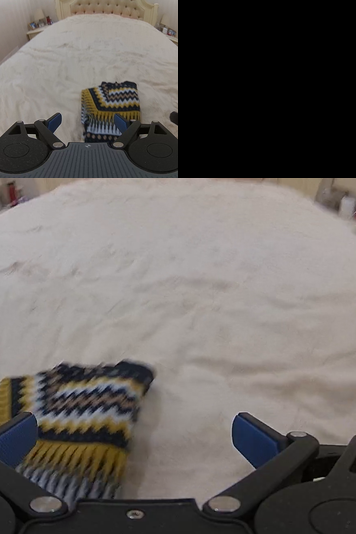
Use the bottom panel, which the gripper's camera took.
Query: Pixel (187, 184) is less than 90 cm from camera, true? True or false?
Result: False
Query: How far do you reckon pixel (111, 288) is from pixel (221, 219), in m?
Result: 0.619 m
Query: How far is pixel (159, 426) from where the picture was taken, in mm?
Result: 383 mm
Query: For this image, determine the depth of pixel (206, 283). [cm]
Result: 67.5 cm
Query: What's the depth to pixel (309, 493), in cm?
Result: 6.1 cm
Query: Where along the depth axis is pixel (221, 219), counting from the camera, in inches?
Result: 41.1 in
